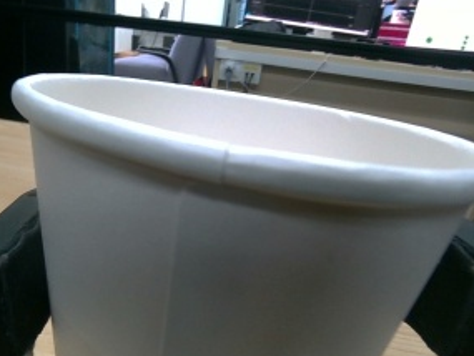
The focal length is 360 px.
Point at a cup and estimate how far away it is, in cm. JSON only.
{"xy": [251, 257], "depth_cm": 4.6}
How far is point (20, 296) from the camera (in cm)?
6.7
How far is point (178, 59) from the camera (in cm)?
342.2
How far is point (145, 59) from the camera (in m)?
3.33
